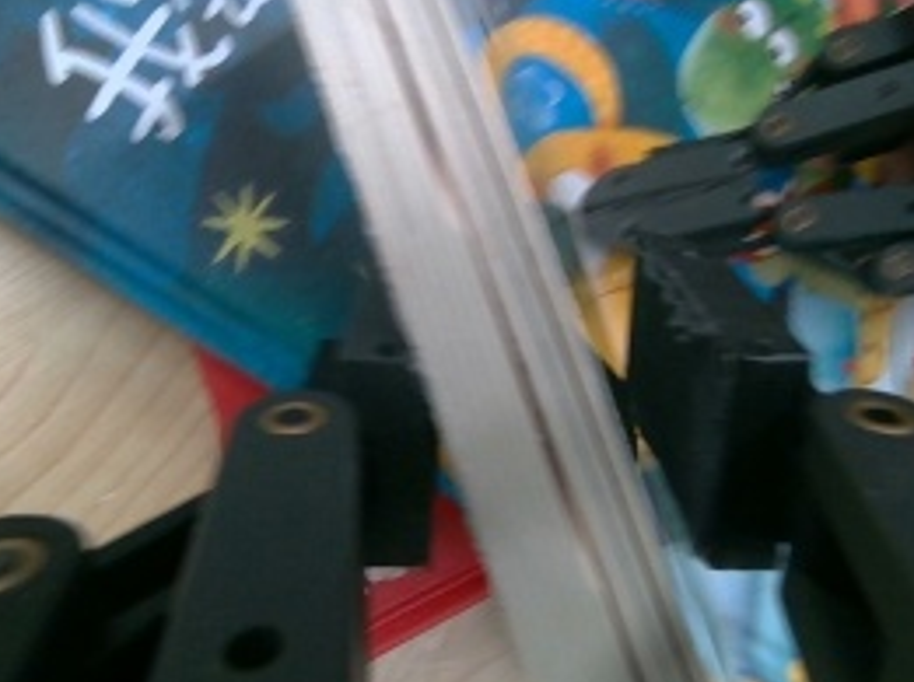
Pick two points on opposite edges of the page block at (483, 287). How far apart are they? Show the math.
Actual size ~ 1.7 cm
Edge pixels: (401, 318), (536, 269)
Size in the image = sqrt((536 - 401)**2 + (318 - 269)**2) = 144 px
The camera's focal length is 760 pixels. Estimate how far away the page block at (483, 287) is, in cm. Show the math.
Depth = focal length * actual size / size in the image = 760 * 1.7 / 144 = 9.0 cm
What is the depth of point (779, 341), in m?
0.078
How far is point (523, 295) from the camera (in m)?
0.086
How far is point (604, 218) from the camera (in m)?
0.182
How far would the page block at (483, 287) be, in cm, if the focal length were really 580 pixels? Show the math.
Depth = focal length * actual size / size in the image = 580 * 1.7 / 144 = 6.8 cm
